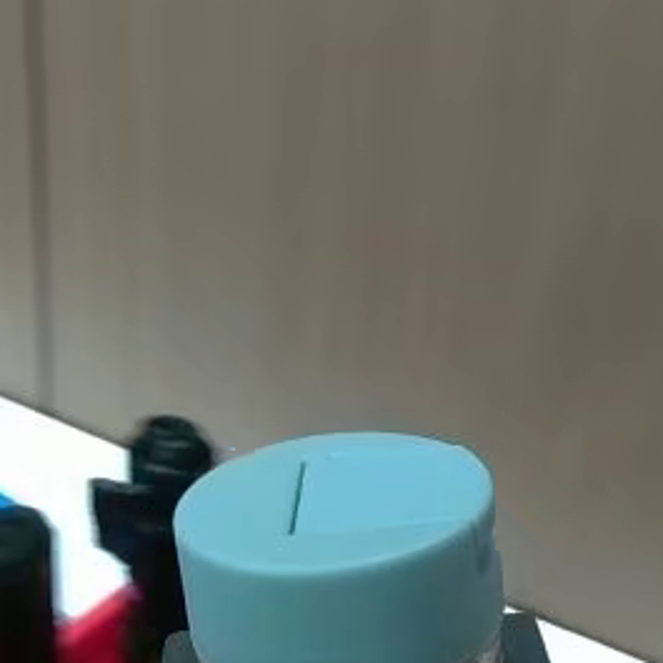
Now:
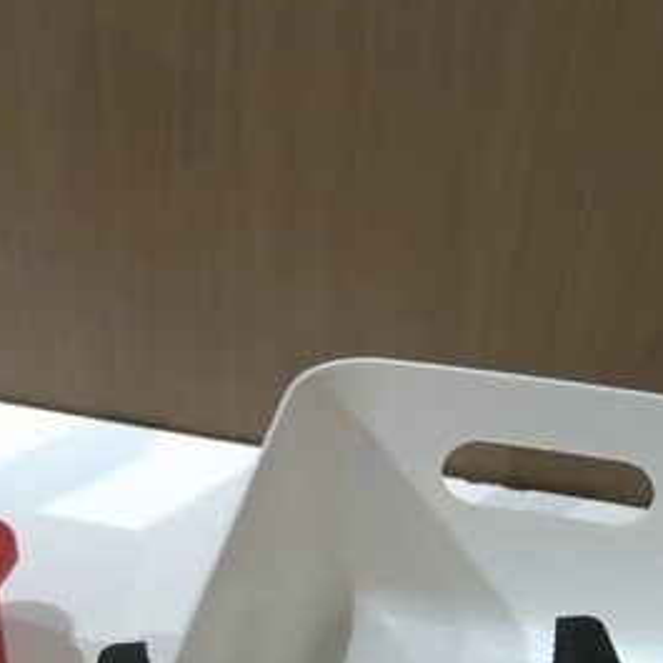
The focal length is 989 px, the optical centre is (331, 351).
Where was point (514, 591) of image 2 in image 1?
out of view
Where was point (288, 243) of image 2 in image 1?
out of view
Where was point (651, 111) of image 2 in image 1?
out of view
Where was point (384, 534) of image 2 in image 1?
out of view
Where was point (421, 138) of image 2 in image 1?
out of view
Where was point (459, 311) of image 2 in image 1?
out of view
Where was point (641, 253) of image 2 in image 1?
out of view
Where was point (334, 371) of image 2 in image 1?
out of view
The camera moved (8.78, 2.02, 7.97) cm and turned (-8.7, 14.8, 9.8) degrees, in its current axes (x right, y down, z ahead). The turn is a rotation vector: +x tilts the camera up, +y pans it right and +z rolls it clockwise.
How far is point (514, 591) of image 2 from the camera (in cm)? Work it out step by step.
Match in image 1: out of view, so can't triangulate
Depth ≈ 39.6 cm
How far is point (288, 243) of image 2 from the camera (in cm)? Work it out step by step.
Match in image 1: out of view, so can't triangulate
Depth ≈ 45.0 cm
